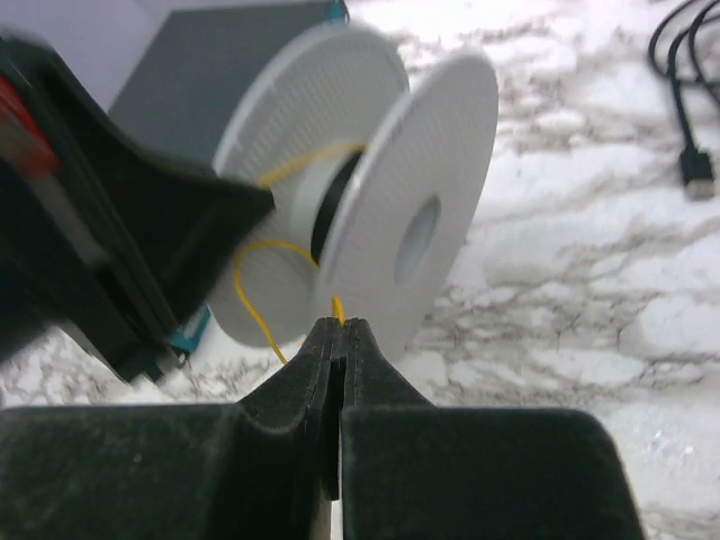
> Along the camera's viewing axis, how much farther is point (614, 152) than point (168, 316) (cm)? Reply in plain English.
About 22.9 cm further away.
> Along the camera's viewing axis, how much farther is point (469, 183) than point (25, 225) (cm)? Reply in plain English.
About 17.2 cm further away.
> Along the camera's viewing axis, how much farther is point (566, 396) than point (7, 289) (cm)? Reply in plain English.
About 21.5 cm further away.
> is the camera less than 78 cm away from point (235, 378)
Yes
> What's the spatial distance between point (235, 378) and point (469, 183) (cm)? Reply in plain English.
I get 28.8 cm.
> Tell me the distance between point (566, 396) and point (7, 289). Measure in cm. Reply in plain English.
Close to 33.1 cm.
